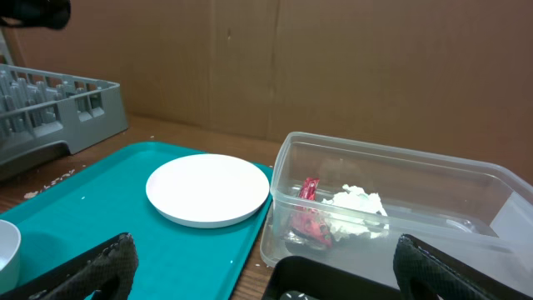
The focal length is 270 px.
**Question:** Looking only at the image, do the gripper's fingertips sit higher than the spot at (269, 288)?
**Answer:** Yes.

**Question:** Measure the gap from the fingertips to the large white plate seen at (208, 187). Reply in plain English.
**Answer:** Straight-line range from the fingertips to the large white plate seen at (208, 187): 13.8 inches.

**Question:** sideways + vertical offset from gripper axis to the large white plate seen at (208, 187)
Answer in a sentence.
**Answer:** The alignment correction needed for the large white plate seen at (208, 187) in gripper coordinates is 3.6 inches left and 6.5 inches down.

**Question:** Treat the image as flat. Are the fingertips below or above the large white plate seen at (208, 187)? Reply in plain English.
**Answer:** In the image, the fingertips are below the large white plate seen at (208, 187).

